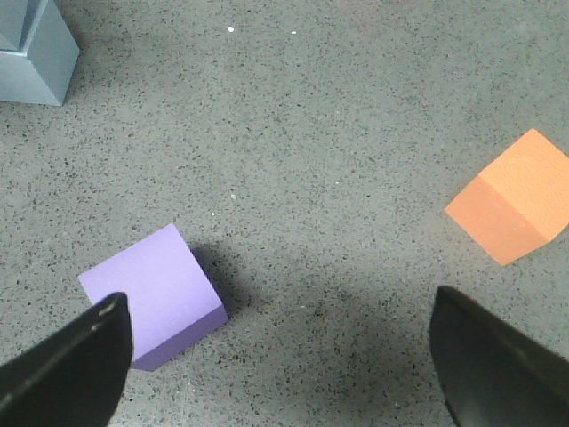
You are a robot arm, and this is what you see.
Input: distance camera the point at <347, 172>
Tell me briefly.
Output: Approximately 14.0 in.
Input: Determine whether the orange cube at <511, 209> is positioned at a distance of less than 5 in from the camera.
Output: Nope.
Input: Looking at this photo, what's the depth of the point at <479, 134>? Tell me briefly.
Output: Around 14.8 in.
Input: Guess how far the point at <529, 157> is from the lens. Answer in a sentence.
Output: That's 11.8 in.
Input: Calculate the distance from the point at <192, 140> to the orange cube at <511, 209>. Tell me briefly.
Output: About 9.5 in apart.
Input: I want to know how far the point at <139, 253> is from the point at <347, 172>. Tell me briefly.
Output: ~6.9 in
